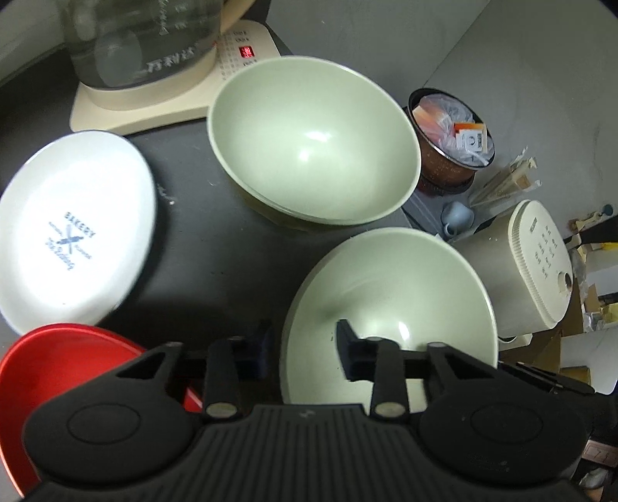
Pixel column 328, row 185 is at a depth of 245 mm.
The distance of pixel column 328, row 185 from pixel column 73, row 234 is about 223 mm.
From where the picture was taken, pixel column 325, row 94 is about 216 mm away.
